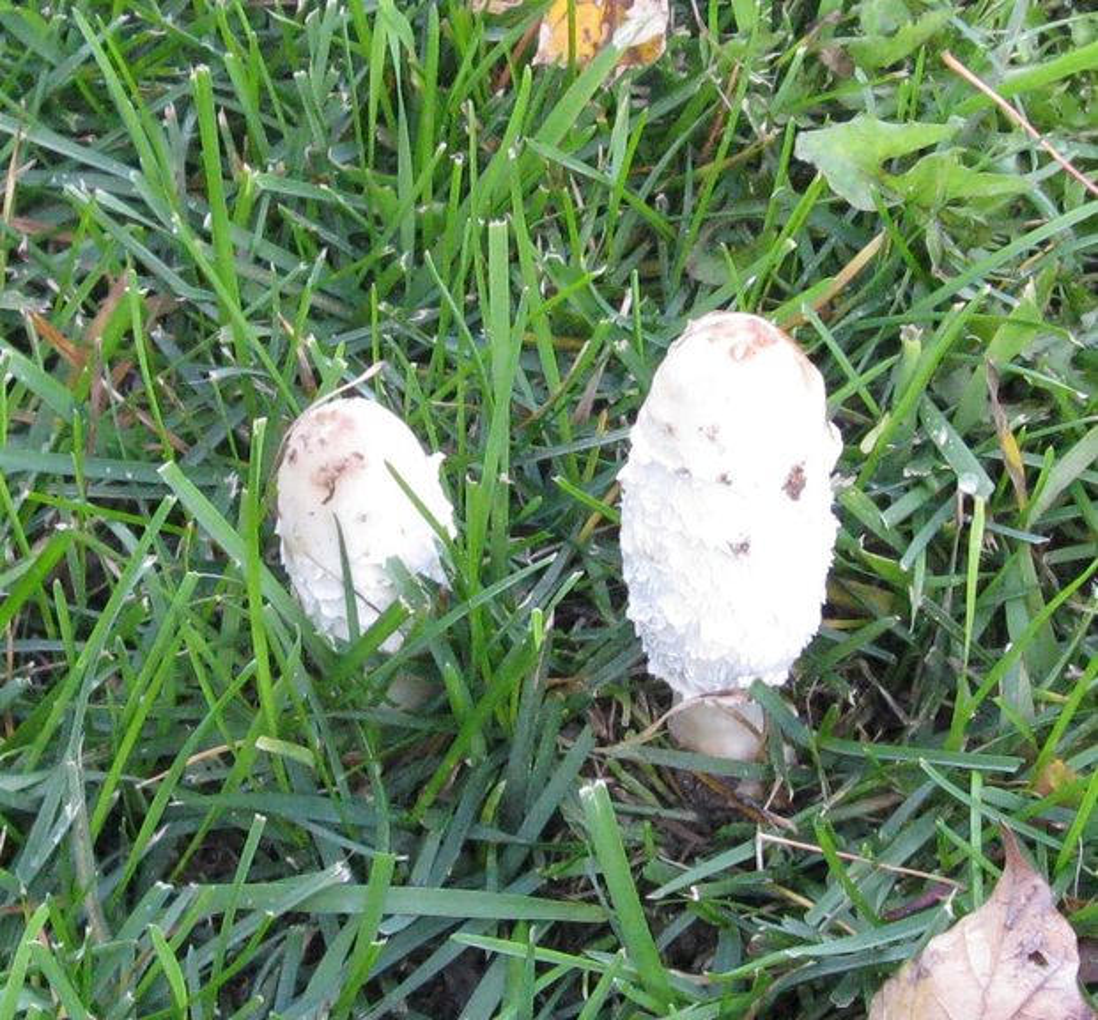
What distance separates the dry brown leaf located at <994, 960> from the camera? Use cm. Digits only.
49.2
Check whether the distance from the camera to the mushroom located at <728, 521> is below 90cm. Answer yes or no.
yes
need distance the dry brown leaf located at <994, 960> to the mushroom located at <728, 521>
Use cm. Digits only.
11.4
